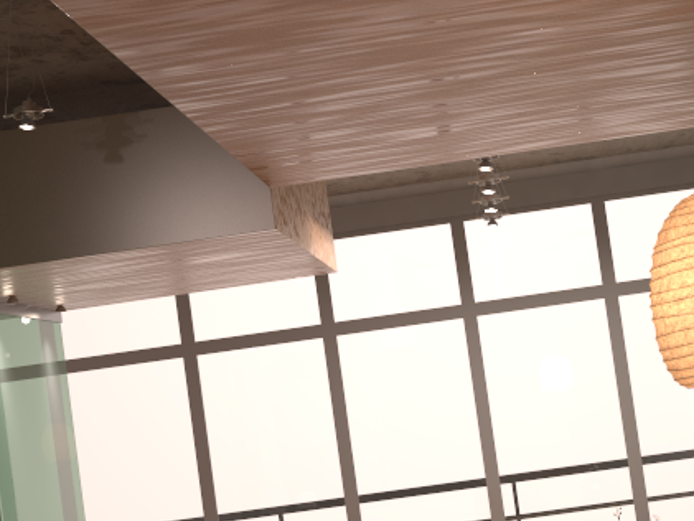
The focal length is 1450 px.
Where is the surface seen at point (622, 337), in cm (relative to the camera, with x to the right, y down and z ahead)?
(196, 55, 1024)

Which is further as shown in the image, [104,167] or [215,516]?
[215,516]

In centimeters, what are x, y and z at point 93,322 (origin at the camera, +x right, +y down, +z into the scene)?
(-183, 45, 1069)

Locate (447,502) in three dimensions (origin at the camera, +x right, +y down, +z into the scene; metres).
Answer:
(0.71, 1.72, 10.29)

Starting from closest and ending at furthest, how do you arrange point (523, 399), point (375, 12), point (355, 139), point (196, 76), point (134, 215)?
point (375, 12) < point (196, 76) < point (355, 139) < point (134, 215) < point (523, 399)

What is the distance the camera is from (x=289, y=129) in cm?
498

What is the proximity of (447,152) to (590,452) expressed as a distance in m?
4.92

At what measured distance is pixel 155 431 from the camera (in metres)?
10.6

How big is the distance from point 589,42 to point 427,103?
28.8 inches

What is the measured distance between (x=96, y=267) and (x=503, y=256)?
14.4 ft

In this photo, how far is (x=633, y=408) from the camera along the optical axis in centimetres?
1019

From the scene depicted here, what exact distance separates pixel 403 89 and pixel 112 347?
21.2ft

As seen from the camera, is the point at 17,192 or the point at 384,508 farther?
the point at 384,508

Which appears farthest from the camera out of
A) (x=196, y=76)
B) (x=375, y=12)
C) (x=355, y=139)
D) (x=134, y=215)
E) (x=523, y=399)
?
(x=523, y=399)

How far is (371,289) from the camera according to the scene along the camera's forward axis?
10.5 metres

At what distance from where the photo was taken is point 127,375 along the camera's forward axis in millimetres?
10633

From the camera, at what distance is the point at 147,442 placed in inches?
416

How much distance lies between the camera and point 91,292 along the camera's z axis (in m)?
7.62

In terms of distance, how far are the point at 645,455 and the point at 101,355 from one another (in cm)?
398

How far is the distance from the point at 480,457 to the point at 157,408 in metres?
2.36

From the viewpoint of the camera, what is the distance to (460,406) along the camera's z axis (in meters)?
10.3

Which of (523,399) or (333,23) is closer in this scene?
(333,23)

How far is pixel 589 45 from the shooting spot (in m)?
4.30
